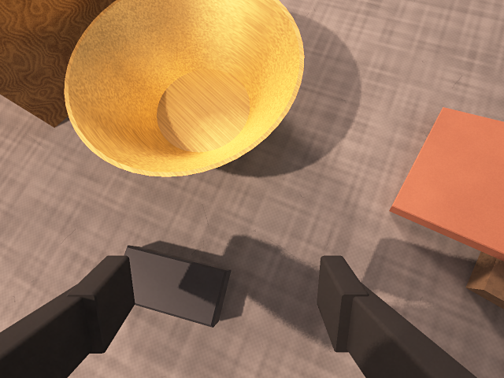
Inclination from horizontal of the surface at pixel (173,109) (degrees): 0°
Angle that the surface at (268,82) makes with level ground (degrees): 56°
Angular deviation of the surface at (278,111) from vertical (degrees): 35°
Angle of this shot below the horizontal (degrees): 73°
